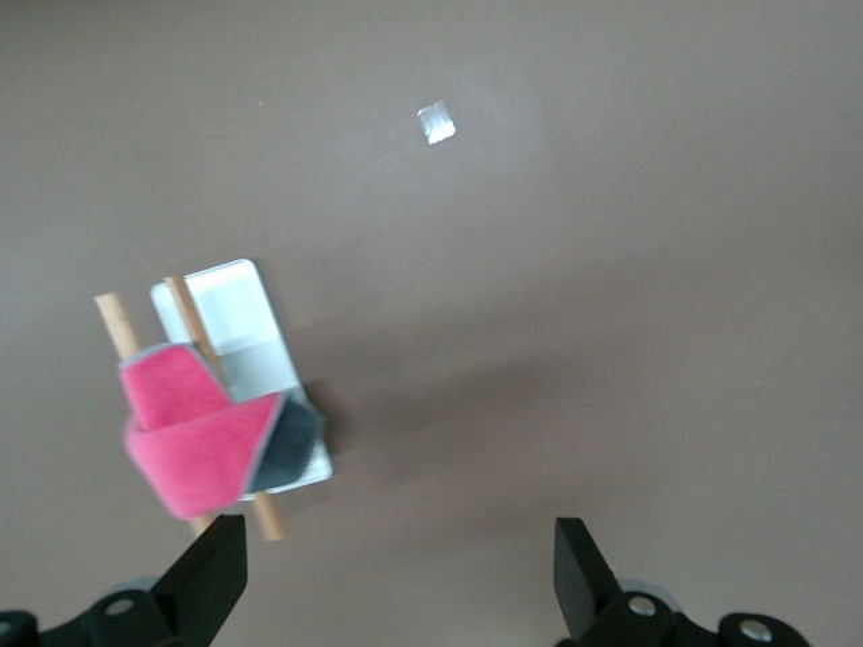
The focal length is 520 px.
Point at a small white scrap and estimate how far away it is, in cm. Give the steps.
Pixel: (434, 124)
Edge pixels: (430, 106), (443, 139)
Size in the image = √((443 - 430)² + (139 - 106)²) = 35 px
Physical size ≈ 3.3 cm
Depth = focal length · physical size / size in the image = 520 · 3.3 / 35 = 49.0 cm
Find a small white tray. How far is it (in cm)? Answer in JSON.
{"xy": [228, 302], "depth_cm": 51.7}
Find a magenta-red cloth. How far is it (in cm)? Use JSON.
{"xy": [181, 440], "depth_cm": 40.3}
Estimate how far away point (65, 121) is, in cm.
48.9
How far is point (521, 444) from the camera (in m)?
0.55
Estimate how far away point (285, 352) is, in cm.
52.6
